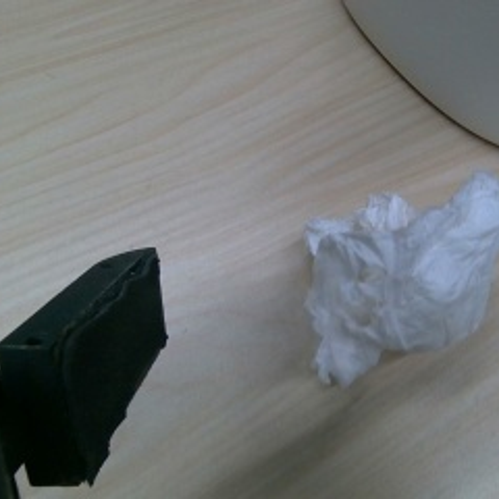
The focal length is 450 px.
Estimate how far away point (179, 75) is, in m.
0.21
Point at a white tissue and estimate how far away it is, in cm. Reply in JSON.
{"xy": [402, 263], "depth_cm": 11.8}
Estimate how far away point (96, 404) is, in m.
0.07
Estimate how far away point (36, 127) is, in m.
0.19
